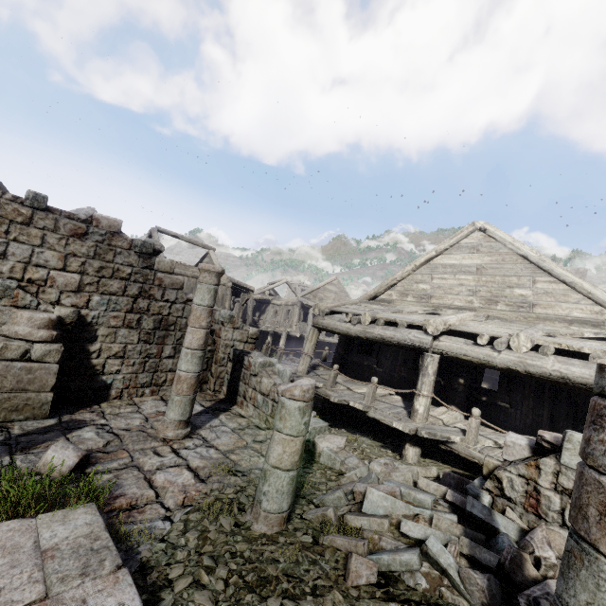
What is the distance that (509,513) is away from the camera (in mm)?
4434

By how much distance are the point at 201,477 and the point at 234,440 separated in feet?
5.95

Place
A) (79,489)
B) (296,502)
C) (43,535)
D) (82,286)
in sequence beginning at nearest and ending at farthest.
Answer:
(43,535) → (79,489) → (296,502) → (82,286)

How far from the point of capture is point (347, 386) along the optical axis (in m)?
10.1

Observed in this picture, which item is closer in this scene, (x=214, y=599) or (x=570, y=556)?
(x=570, y=556)

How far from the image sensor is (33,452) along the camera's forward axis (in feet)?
17.3

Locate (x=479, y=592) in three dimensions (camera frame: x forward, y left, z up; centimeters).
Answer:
(317, -185, -303)

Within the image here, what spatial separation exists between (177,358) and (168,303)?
1.75 metres

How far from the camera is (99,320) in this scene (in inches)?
305

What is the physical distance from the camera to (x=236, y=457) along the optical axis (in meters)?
6.50

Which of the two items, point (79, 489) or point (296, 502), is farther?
point (296, 502)

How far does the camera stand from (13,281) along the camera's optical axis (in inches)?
250

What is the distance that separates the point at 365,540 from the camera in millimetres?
3975

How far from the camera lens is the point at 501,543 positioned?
12.3ft

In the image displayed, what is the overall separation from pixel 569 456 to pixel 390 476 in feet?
8.53

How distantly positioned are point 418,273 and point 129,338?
32.1 ft

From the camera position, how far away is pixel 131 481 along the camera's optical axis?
16.4ft

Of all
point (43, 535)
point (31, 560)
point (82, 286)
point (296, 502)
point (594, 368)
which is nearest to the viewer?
point (31, 560)

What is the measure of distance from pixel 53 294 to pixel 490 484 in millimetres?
9524

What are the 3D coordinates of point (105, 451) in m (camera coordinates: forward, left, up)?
(5.75, 3.74, -2.81)

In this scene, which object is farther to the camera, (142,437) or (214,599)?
(142,437)

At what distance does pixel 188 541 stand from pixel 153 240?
7206 millimetres

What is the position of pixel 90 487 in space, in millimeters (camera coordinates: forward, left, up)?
(4441, 3116, -2700)
